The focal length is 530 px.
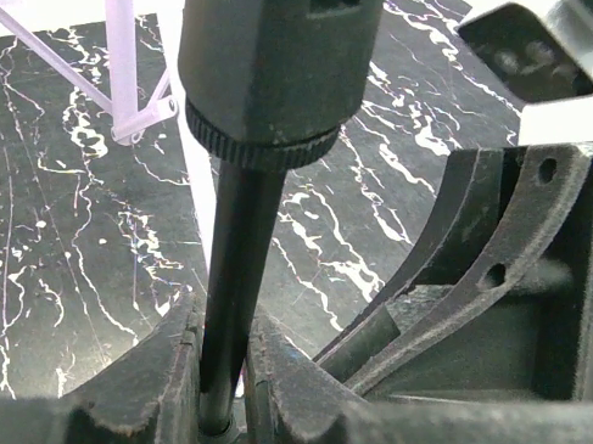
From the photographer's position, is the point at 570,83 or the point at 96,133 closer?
the point at 570,83

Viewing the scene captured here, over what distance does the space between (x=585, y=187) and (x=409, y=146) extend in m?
0.373

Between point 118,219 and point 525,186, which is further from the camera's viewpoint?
point 118,219

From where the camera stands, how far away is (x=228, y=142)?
0.068 m

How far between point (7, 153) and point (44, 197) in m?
0.059

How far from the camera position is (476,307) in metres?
0.151

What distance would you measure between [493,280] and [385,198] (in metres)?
0.309

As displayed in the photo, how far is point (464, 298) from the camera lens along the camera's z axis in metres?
0.155

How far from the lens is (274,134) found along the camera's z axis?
0.215 ft

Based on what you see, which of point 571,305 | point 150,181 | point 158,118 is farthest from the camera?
point 150,181

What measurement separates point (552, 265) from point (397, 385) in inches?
2.14

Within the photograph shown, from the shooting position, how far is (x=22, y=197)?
384mm

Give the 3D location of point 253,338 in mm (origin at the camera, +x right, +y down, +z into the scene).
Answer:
(-9, 25, 110)

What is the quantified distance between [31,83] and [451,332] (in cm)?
45.8

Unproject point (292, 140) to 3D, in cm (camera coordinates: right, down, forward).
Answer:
(-0.1, -1.0, 6.7)

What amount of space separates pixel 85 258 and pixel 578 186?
312 millimetres

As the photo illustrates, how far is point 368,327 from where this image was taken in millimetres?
181

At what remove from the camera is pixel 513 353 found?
0.533 ft

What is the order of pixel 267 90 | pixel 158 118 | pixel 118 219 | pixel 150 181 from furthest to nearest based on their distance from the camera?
1. pixel 150 181
2. pixel 118 219
3. pixel 158 118
4. pixel 267 90

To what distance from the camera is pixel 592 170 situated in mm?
149

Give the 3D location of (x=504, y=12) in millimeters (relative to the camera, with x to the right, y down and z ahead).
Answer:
(64, -65, 176)

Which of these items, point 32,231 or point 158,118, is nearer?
point 158,118

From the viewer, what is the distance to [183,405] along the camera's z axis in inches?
3.17
